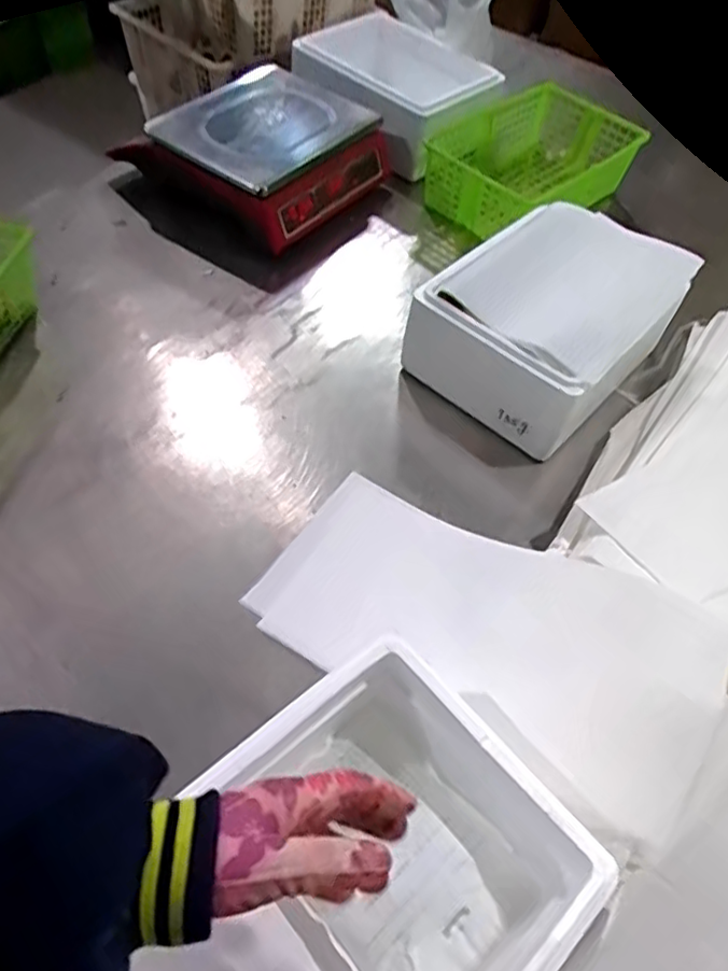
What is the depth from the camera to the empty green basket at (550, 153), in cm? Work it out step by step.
Opposite edges: (423, 197), (647, 130)
Physical span across the view ~ 38.4 cm
Span in the image = sqrt((647 - 423)**2 + (197 - 130)**2) = 234 px
Focal length ~ 690 px
Depth = focal length * physical span / span in the image = 690 * 38.4 / 234 = 113.2 cm
